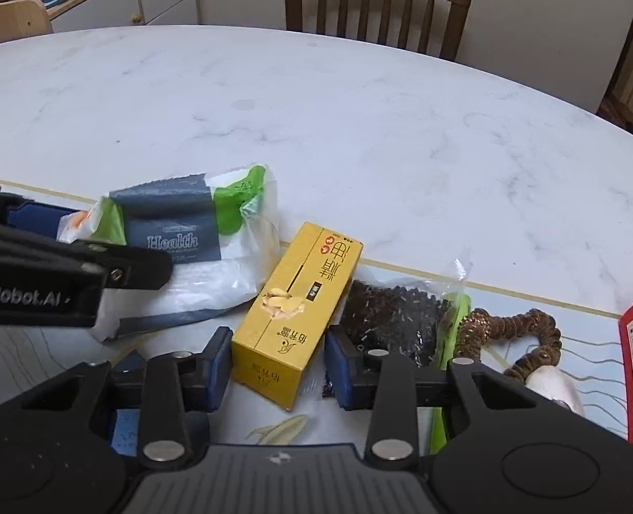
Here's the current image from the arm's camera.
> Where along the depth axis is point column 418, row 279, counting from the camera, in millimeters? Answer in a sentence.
The distance between the lens and point column 418, row 279 is 207 millimeters.
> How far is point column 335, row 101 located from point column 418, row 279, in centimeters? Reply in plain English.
Straight-line distance, point column 335, row 101 to point column 418, row 279: 18.1 centimeters.
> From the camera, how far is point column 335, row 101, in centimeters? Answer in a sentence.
From the lens, point column 335, row 101 is about 31.0 centimeters away.
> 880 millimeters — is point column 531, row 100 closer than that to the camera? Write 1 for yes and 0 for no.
1
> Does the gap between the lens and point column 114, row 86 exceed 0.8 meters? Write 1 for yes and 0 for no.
0
